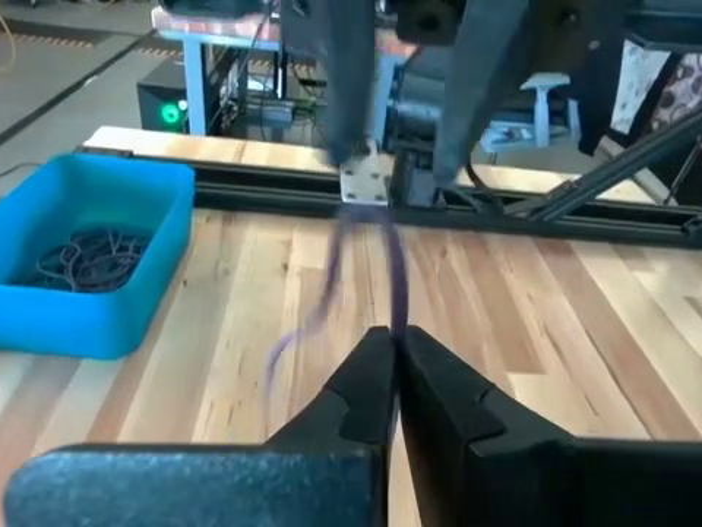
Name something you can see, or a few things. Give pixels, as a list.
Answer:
- dangling band [398, 278]

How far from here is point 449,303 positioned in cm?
42.4

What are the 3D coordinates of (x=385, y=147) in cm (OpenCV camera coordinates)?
(3.7, -12.4, 50.5)

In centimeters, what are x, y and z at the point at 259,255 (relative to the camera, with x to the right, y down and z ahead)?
(-8.6, -0.7, 44.9)

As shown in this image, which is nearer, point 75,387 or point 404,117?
point 75,387

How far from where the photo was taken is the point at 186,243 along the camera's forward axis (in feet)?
1.445

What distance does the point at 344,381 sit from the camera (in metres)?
0.076

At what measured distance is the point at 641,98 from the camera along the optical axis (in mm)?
3115

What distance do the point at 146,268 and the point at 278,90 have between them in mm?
2371

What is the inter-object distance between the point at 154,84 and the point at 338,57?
2.062m

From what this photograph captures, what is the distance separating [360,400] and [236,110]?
2.431 m

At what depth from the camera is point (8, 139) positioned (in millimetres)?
2424

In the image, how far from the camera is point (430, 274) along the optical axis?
45.5 cm

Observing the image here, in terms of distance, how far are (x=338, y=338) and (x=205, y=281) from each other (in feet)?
0.422

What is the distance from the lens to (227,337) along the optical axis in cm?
36.1

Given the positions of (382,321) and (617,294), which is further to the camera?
(617,294)

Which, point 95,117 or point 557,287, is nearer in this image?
point 557,287

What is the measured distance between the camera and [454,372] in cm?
8.0
